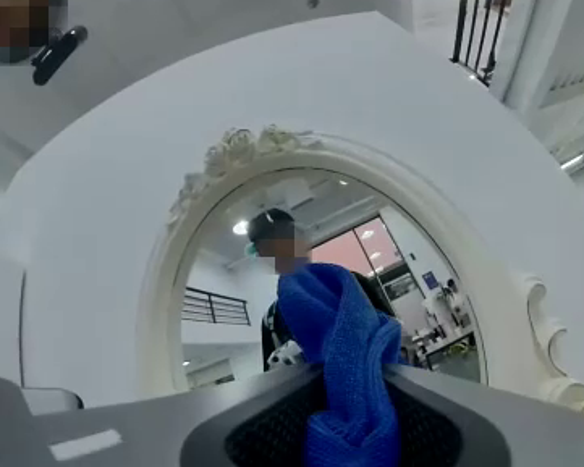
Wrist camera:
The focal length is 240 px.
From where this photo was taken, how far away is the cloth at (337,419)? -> Maybe 7.4 cm.
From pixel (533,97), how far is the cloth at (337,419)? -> Just about 302.9 cm.
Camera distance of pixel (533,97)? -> The depth is 148.5 cm.
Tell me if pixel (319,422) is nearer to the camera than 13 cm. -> yes
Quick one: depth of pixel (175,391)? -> 35.2 cm from the camera.
